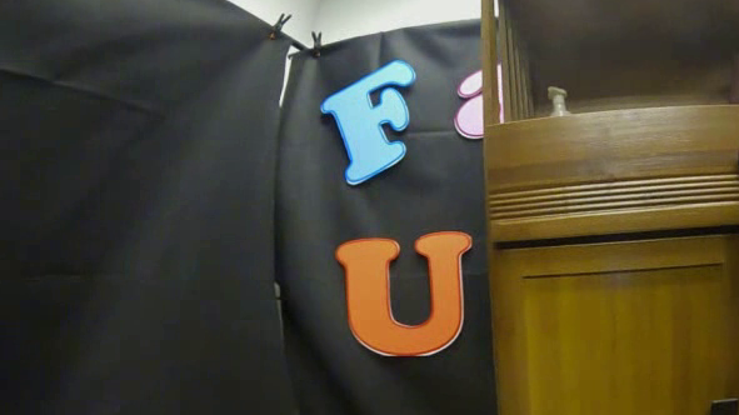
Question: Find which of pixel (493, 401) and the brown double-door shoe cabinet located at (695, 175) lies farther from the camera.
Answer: pixel (493, 401)

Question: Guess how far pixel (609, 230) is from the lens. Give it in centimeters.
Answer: approx. 31.3 cm

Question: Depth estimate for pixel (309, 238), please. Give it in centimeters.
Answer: approx. 88.7 cm

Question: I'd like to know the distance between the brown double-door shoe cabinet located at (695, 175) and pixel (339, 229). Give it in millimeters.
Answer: approx. 721 mm

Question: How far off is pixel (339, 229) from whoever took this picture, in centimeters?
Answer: approx. 89.5 cm

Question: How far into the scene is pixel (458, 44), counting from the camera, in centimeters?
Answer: approx. 92.9 cm

